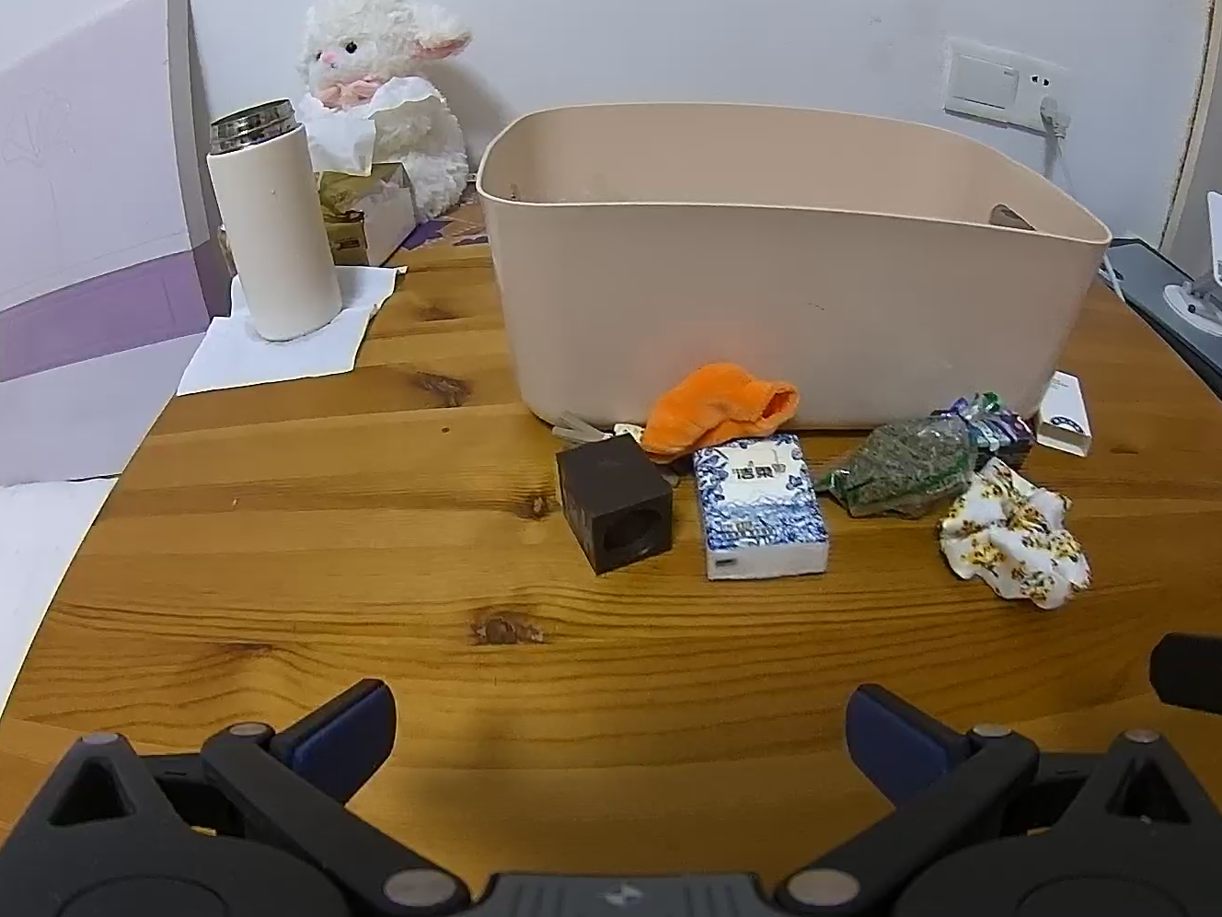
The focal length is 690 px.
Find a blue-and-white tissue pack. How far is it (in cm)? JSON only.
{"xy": [762, 518], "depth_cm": 25.4}
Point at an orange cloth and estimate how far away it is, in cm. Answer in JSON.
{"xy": [721, 402], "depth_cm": 26.7}
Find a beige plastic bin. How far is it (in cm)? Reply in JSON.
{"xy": [829, 252], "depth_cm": 24.4}
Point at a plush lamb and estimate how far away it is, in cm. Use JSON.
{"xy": [363, 53], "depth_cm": 44.7}
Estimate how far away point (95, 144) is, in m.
0.464
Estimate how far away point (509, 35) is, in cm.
53.6
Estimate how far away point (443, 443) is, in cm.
32.5
